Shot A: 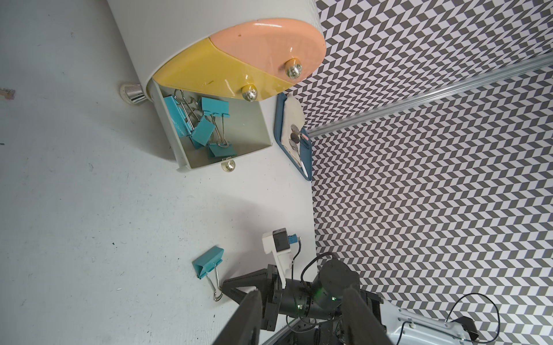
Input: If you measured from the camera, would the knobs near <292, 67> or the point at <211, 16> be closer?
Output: The point at <211, 16> is nearer.
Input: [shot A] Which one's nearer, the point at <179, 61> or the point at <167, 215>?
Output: That's the point at <179, 61>.
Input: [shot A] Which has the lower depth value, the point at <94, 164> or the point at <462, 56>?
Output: The point at <94, 164> sits closer.
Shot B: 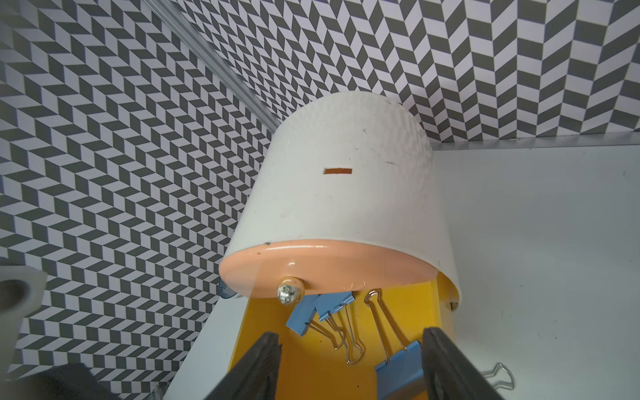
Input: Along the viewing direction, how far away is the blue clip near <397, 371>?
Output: It's roughly 18.9 centimetres from the lens.
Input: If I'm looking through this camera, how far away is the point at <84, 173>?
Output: I'd estimate 44.0 centimetres.
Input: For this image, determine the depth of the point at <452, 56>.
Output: Looks like 31.1 centimetres.
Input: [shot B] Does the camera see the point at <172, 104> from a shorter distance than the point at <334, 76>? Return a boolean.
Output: false
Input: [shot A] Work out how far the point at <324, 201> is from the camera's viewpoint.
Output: Approximately 93.2 centimetres.
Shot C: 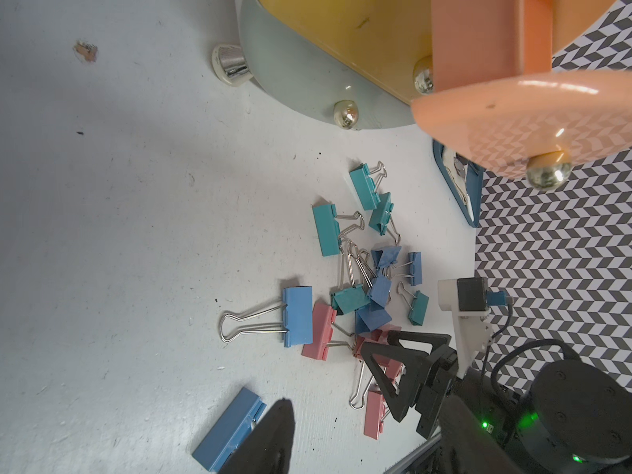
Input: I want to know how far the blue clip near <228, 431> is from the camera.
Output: 20.1 centimetres, roughly.
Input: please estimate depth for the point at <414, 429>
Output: 41.6 centimetres or so.
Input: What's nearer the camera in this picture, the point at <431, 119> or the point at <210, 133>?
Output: The point at <431, 119> is nearer the lens.
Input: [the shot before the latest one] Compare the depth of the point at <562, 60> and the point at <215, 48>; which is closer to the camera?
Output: The point at <562, 60>, by the look of it.
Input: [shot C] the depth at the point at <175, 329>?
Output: About 19.4 centimetres from the camera.
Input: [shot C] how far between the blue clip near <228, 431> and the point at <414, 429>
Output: Around 35.7 centimetres, point to point.
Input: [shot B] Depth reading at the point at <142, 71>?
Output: I'd say 48.0 centimetres.
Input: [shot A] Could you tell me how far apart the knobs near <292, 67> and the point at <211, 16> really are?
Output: Roughly 11.6 centimetres in a straight line.
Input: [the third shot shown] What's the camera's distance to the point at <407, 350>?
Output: 24.5 centimetres from the camera.
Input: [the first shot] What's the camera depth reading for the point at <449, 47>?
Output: About 62.0 centimetres from the camera.
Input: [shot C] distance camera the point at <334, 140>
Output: 32.1 centimetres.
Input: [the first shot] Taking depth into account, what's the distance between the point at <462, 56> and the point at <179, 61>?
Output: About 88.2 centimetres.
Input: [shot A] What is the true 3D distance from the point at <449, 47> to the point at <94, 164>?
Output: I'd say 92.3 centimetres.
